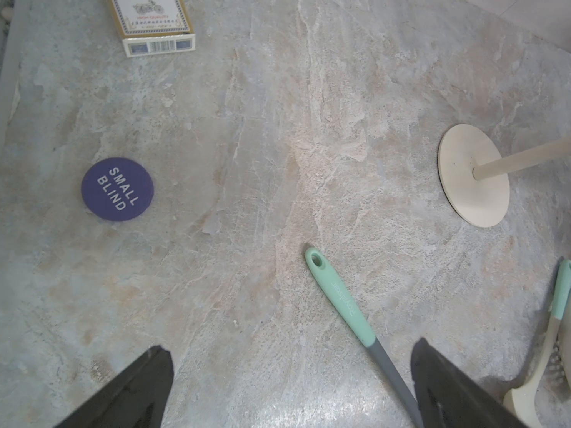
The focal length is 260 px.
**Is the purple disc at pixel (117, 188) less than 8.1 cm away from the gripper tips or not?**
No.

